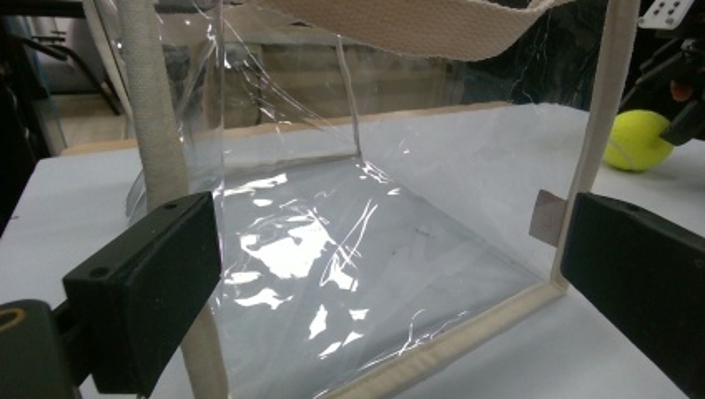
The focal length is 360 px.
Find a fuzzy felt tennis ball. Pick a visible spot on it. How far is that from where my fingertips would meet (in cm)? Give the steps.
Where the fingertips would meet: at (385, 220), depth ≈ 11.2 cm
Fuzzy felt tennis ball: at (637, 150), depth ≈ 37.7 cm
Forward = object depth − fingertip depth = 37.7 − 11.2 = 26.5 cm
Right of the fingertips ≈ 29.2 cm
Down from the fingertips ≈ -5.8 cm
Total distance = √(forward² + right² + down²) = √(26.5² + 29.2² + (-5.8)²) = 39.9 cm
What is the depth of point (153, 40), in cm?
7.7
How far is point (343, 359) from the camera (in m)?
0.170
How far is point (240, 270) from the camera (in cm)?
22.4
